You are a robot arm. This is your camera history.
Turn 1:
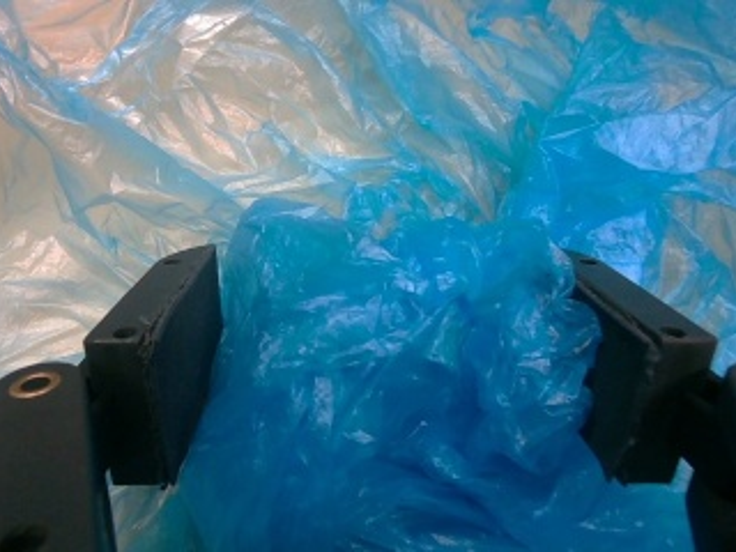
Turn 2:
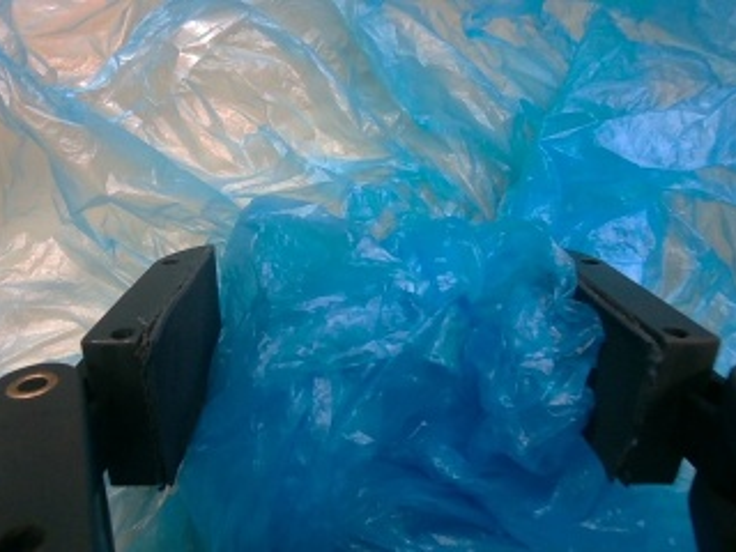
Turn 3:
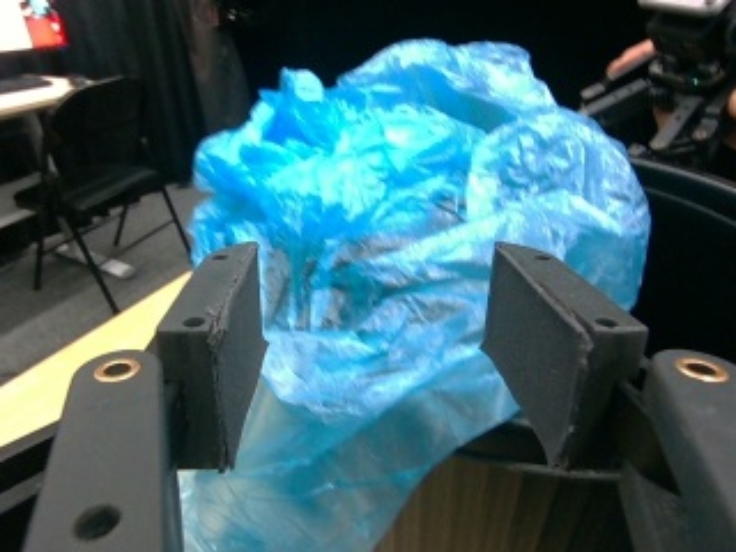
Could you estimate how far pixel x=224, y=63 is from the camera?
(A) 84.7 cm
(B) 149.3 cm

B

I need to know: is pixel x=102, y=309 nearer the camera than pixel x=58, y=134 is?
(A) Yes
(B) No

B

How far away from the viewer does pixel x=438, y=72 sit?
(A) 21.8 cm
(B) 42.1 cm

A

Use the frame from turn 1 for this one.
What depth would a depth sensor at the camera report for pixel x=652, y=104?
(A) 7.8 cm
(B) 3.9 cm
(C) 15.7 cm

C

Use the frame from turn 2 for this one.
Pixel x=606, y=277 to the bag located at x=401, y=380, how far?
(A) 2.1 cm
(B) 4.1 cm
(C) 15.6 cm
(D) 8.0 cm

B

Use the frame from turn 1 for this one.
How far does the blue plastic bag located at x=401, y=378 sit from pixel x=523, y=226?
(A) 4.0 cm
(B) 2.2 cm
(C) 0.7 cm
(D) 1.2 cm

A

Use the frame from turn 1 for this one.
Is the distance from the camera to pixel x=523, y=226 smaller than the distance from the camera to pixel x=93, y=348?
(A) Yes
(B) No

B

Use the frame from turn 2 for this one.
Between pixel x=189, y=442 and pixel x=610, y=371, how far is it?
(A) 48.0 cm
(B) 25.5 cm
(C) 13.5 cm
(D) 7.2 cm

D

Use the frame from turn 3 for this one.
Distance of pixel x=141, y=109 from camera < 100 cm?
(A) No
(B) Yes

A

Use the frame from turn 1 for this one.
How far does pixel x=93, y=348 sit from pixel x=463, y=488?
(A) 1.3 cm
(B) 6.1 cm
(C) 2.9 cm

B

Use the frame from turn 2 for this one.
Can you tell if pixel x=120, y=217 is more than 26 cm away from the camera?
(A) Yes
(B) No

B

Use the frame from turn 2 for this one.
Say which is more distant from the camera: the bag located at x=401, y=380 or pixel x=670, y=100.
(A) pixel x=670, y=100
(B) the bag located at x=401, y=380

A

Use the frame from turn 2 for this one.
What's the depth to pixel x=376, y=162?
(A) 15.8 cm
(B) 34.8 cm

A

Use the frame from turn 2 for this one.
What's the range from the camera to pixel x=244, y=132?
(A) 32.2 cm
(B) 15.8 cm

B

